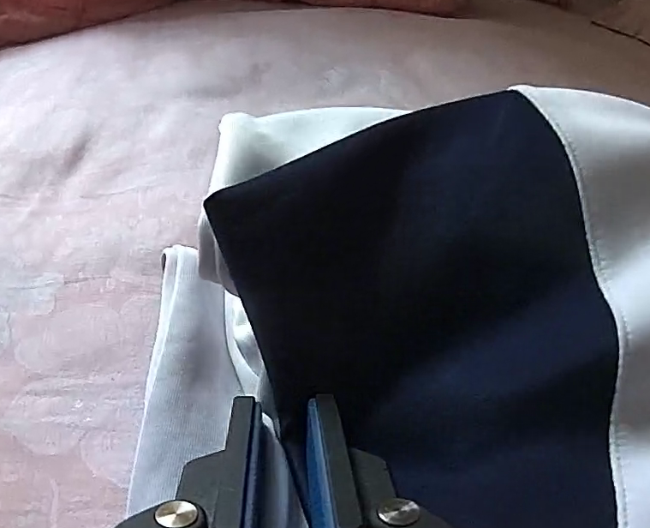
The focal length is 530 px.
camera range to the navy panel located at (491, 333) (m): 0.126
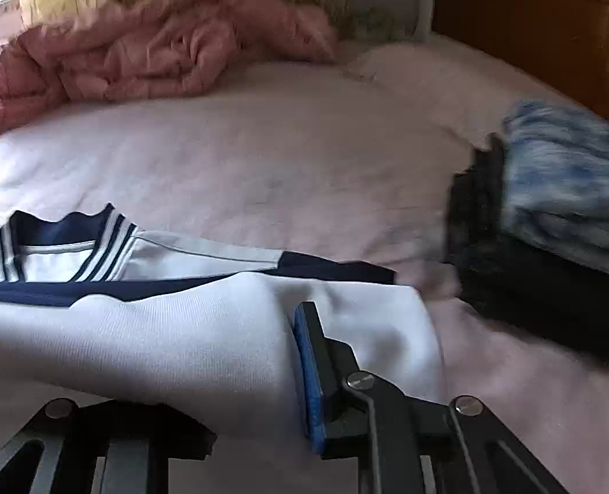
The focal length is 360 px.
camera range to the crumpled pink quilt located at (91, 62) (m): 0.591
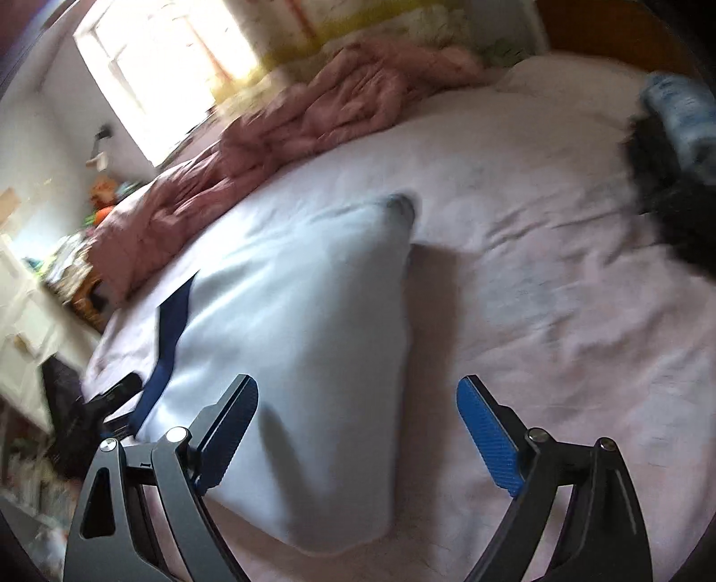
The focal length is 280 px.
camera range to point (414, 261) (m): 0.232
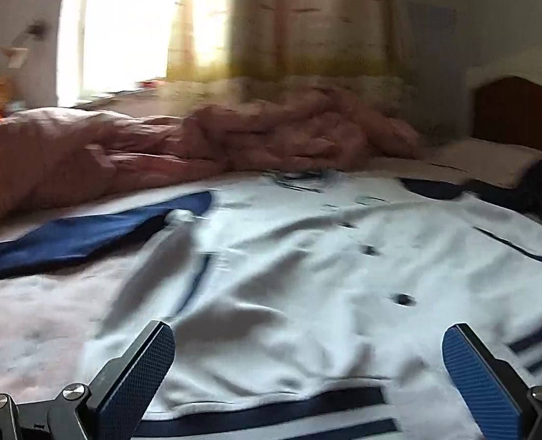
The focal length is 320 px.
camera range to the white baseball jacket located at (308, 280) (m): 0.299
